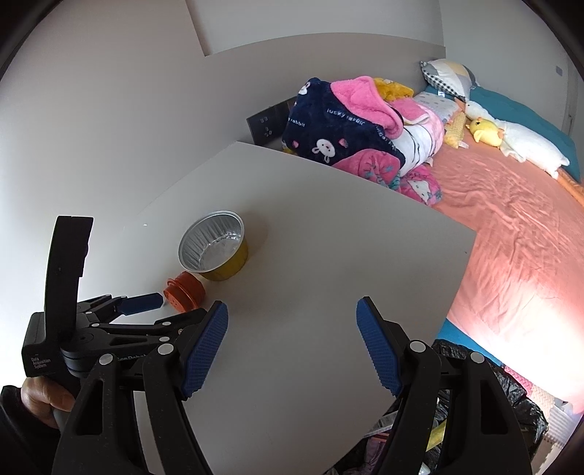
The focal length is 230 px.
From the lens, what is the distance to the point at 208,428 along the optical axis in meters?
0.140

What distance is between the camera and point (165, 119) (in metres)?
0.324

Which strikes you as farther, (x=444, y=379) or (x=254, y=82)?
(x=254, y=82)

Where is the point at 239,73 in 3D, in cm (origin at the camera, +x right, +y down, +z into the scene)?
(-11.6, -37.4, 37.1)

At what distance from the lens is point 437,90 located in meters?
1.041

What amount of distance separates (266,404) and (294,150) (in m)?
0.494

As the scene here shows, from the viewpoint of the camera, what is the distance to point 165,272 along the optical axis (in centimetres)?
26.2

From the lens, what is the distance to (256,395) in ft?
0.515

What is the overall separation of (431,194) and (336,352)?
52.3 cm

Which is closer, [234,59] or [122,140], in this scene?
[122,140]

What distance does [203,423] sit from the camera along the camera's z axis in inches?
5.63

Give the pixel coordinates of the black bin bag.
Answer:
[511,395]

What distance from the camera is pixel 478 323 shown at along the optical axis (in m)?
0.566

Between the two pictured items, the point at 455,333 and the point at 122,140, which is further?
the point at 455,333

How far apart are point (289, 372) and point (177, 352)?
0.398 feet

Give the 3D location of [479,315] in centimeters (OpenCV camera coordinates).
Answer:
(64.9, 24.1, 54.8)

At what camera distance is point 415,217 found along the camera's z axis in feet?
0.765

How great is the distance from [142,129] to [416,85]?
1.529m
